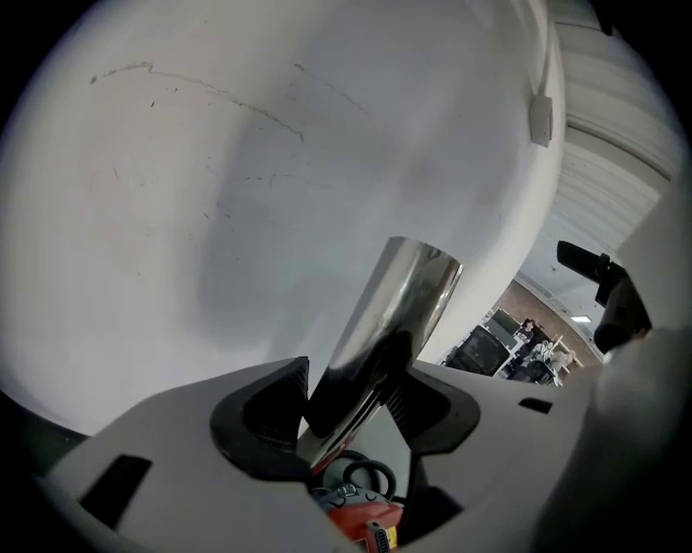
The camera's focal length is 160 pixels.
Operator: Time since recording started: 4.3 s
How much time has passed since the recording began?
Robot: 4.3 seconds
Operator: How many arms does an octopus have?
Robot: An octopus has eight arms.
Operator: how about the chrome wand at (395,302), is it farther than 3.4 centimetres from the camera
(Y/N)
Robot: Y.
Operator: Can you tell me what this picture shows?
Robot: A gripper with dark pads holds a shiny metal cylinder in front of a scuffed white surface, with a room and people in the background at the right.
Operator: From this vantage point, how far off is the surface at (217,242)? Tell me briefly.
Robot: Roughly 8.3 centimetres from the viewpoint.
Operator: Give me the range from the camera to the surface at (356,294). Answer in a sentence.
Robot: It's roughly 17.0 centimetres from the lens.
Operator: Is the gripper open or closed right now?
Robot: It is closed around a shiny metal cylinder.
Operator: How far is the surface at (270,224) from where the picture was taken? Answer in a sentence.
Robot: The surface at (270,224) sits about 9.3 centimetres away.
